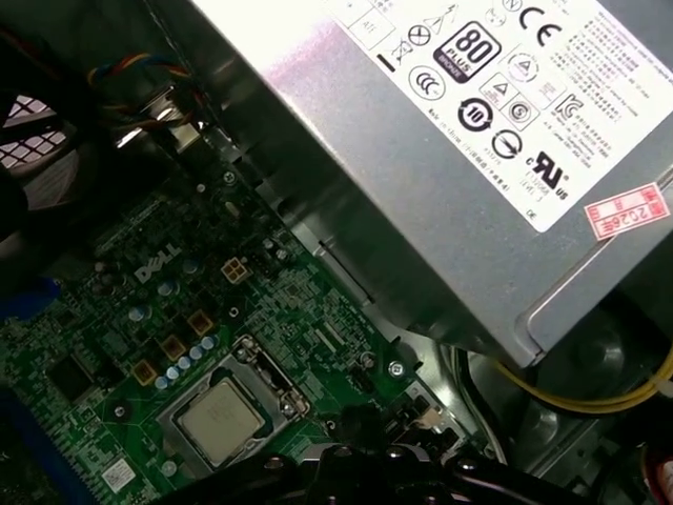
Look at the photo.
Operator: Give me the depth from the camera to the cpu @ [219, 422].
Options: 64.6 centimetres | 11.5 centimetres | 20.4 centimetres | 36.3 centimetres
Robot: 20.4 centimetres
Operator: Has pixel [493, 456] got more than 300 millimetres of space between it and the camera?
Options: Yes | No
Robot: No
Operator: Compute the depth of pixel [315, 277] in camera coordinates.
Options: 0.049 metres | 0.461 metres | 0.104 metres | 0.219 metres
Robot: 0.219 metres
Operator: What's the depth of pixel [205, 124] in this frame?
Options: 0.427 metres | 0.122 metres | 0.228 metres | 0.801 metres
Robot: 0.228 metres
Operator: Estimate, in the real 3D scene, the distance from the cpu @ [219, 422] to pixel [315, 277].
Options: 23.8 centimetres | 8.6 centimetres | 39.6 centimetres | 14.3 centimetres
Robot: 8.6 centimetres
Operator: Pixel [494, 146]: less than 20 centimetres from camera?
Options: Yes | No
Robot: Yes
